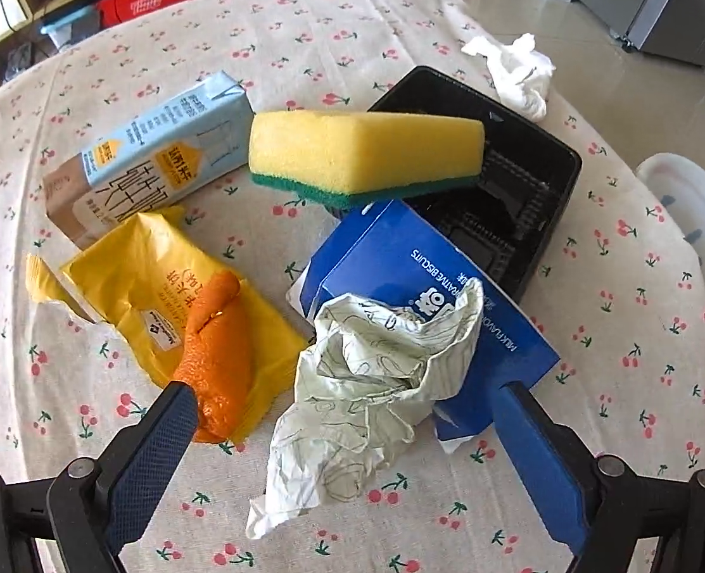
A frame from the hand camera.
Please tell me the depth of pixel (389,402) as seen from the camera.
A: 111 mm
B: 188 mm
A
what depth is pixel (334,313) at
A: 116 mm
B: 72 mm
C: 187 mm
A
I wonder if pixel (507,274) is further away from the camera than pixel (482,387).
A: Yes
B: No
A
